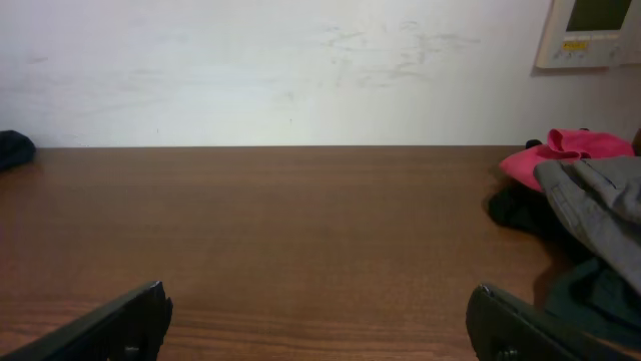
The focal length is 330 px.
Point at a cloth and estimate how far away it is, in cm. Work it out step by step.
Pixel: (16, 144)
Endpoints: (18, 132), (18, 164)
Apparent span = 164 − 132 = 32 px
Actual span ≈ 6.2 cm
Depth = focal length × actual span / apparent span = 330 × 6.2 / 32 = 63.9 cm
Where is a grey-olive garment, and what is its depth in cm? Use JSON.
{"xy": [606, 232], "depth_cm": 30.8}
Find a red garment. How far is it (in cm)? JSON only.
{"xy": [573, 144], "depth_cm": 43.9}
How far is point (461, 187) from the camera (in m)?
0.486
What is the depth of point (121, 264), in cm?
36.1
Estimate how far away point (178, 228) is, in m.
0.415
